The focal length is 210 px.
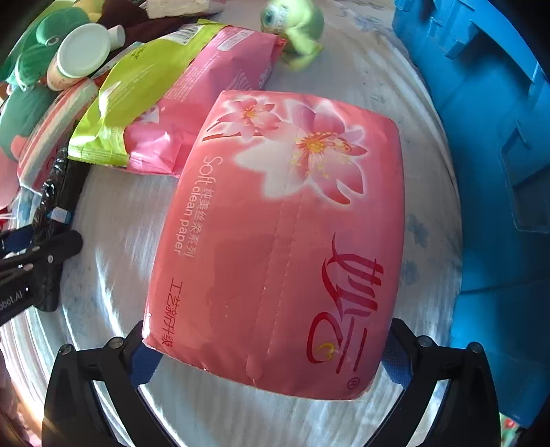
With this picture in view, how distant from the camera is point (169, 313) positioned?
0.063 metres

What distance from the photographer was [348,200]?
0.231ft

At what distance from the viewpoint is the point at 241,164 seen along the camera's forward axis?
7.7 centimetres

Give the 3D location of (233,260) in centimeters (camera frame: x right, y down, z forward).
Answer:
(-1.3, 0.9, 6.7)

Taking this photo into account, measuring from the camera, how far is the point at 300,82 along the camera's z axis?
0.191m

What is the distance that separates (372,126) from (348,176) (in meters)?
0.034

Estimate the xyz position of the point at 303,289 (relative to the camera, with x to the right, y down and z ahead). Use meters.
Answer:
(0.009, 0.018, 0.063)

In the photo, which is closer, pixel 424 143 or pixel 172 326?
pixel 172 326

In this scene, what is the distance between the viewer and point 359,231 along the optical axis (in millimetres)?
67

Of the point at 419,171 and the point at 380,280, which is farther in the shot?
the point at 419,171

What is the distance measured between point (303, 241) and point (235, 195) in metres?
0.029

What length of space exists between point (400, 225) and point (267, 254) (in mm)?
50

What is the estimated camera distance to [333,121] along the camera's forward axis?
0.082 metres

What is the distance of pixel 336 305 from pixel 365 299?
0.010 m

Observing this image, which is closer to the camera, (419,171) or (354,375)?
(354,375)

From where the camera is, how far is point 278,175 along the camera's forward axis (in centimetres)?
7.4

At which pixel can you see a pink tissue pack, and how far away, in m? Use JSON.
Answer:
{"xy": [282, 241], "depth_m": 0.068}

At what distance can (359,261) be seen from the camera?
64mm

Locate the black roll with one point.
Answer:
(55, 186)

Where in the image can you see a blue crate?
[488,172]
